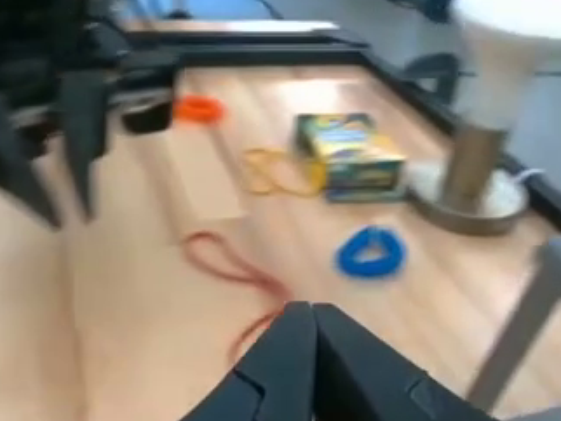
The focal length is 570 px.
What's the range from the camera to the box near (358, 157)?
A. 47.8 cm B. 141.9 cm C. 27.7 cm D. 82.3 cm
A
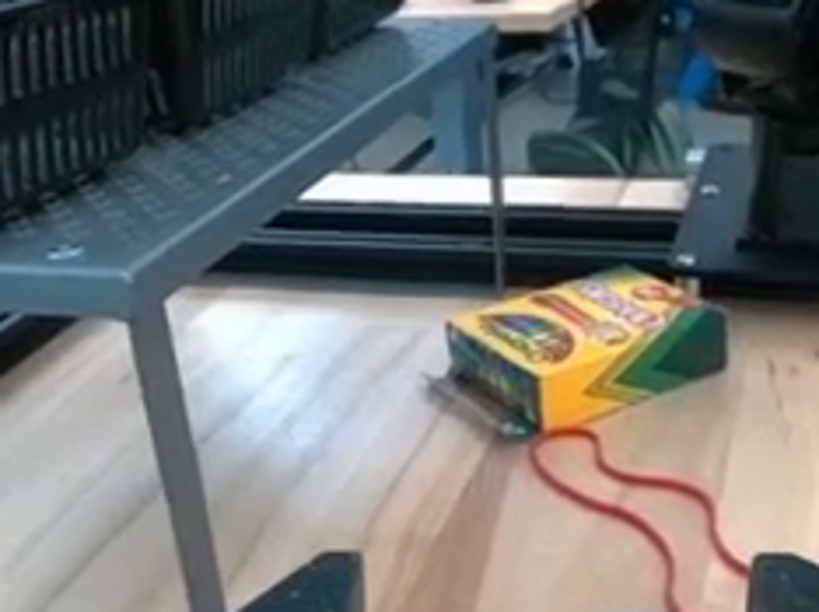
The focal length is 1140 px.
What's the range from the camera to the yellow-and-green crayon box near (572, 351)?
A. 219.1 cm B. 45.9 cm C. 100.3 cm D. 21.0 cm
B
